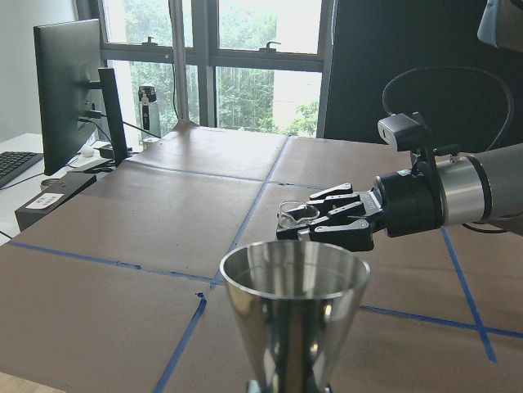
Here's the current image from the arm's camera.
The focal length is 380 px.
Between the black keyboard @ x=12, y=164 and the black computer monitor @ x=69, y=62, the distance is 0.52 m.
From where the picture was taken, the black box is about 0.99 m away.
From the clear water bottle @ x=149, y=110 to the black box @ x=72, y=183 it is 0.44 m.
